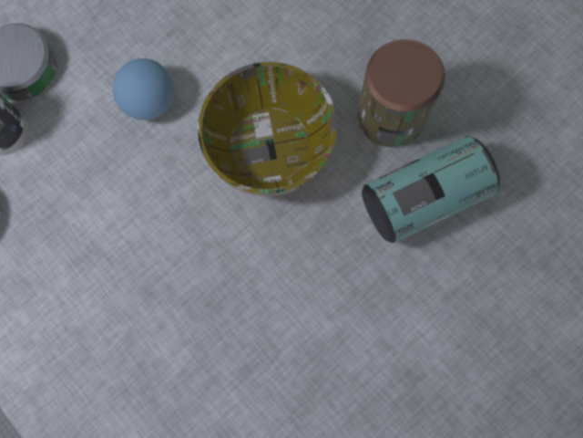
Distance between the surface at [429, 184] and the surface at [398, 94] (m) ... 0.093
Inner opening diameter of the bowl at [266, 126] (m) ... 0.133
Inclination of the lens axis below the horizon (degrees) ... 77
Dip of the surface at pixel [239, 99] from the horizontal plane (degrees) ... 61
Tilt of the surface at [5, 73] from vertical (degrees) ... 90
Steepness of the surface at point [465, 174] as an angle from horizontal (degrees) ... 13
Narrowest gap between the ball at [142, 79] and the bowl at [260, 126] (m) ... 0.047
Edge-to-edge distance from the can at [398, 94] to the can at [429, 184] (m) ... 0.026
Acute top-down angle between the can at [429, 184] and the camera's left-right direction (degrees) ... 26
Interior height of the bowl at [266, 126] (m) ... 0.057
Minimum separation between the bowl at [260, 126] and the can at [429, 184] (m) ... 0.045
